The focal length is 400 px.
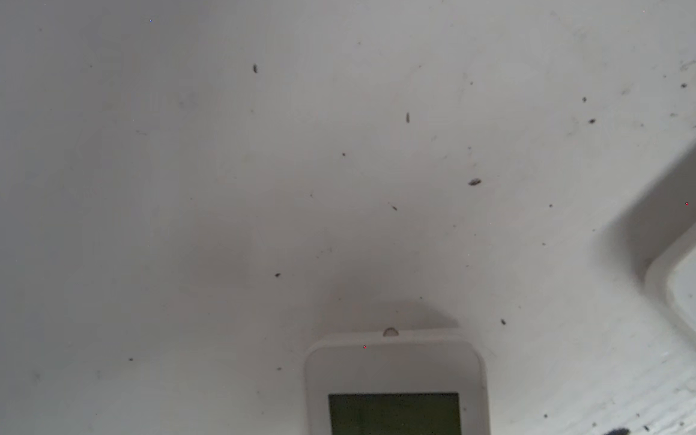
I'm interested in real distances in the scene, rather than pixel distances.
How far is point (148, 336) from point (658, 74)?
0.590ft

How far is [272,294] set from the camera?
0.14 meters

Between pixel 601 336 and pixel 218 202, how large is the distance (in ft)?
0.42

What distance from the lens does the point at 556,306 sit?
0.382 feet

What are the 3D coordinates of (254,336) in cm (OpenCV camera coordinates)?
(-3.2, 3.9, 13.9)

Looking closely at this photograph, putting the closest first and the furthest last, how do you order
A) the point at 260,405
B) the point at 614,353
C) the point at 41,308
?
the point at 614,353 → the point at 260,405 → the point at 41,308

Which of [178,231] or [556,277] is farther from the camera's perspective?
[178,231]

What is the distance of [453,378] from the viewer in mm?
110

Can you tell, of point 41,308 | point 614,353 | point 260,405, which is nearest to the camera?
point 614,353

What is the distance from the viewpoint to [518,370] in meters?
0.12

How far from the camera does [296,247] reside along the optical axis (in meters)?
0.14

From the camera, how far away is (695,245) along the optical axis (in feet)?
0.32

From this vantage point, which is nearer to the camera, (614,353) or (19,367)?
(614,353)

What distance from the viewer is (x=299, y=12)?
13.5 cm

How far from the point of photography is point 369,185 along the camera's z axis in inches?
5.11

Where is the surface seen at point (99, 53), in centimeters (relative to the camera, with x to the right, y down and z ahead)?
(-8.7, -5.4, 15.3)

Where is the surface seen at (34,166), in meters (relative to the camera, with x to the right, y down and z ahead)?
(-0.117, -0.017, 0.160)

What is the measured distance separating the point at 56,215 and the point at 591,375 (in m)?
0.19

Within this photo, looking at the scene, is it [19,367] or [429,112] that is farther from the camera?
[19,367]

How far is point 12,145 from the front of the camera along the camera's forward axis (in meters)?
0.16

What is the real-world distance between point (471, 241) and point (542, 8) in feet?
0.21

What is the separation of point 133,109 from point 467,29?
11.5cm

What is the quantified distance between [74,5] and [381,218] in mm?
131
